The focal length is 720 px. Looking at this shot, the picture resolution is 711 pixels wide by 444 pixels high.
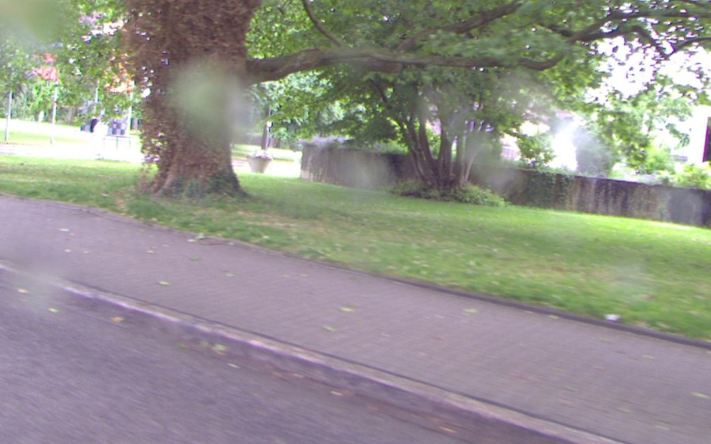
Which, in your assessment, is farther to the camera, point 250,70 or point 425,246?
point 250,70

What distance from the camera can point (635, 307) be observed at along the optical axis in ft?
24.4

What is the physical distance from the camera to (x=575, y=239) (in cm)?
1517

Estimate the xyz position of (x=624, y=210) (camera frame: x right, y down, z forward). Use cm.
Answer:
(936, -40, 2458)

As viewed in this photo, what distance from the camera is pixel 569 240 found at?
587 inches

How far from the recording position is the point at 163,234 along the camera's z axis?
10.4 m

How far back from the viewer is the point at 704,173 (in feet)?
76.5

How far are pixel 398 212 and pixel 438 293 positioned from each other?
375 inches

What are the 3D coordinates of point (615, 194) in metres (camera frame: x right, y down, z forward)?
(9.12, -0.93, 24.69)

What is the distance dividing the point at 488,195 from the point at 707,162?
10.2m

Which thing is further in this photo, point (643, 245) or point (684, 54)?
point (684, 54)

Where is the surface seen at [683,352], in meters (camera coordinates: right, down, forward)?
(2.99, 1.14, 6.46)

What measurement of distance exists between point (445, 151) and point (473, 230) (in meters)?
11.7

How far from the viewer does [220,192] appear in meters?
13.1

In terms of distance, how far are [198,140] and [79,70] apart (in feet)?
28.8

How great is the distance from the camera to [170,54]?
1241cm

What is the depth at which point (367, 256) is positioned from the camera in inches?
367

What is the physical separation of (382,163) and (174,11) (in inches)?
682

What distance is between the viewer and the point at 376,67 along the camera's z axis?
47.1ft

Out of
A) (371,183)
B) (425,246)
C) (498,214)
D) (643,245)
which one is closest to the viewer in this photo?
(425,246)

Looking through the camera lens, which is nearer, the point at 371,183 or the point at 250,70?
the point at 250,70

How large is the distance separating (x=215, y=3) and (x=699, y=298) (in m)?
9.23

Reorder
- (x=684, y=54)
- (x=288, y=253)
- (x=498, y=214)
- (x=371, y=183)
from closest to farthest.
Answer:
(x=288, y=253) < (x=684, y=54) < (x=498, y=214) < (x=371, y=183)
